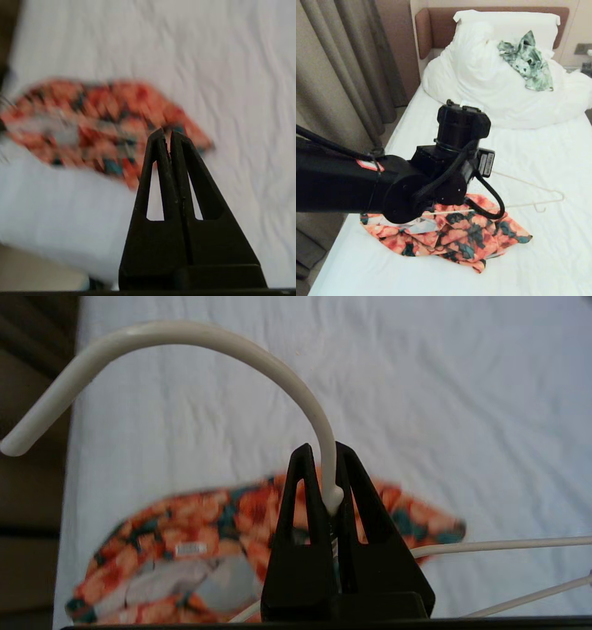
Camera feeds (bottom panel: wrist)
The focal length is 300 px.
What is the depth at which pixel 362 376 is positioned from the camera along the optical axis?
627 millimetres

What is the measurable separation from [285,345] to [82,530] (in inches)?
21.97

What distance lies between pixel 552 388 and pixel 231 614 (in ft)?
2.369

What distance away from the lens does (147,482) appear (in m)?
0.586

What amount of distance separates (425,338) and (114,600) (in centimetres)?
77.4

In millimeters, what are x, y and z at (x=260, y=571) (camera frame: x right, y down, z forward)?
(-57, 169, 482)

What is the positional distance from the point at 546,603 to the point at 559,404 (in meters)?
0.364

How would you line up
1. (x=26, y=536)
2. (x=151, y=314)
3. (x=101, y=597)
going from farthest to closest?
(x=26, y=536) → (x=151, y=314) → (x=101, y=597)

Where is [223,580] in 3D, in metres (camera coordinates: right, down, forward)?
(-0.120, 0.187, 0.492)

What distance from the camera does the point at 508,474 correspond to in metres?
0.529

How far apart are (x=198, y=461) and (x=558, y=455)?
67.0 centimetres

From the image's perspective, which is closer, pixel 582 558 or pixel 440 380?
pixel 582 558

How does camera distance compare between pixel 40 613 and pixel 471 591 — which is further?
pixel 40 613

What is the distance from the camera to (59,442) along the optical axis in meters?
1.246

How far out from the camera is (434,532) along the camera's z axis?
0.497m

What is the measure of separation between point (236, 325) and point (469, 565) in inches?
27.03

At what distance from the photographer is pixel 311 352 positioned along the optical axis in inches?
26.01

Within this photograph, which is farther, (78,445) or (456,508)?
(78,445)

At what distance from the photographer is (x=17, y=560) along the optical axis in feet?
2.578

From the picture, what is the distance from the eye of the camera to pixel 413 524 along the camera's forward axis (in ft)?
1.656

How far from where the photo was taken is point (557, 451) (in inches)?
21.01

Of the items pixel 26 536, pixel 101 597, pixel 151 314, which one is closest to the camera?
pixel 101 597

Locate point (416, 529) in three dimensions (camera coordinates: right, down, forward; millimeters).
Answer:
(203, 106, 502)
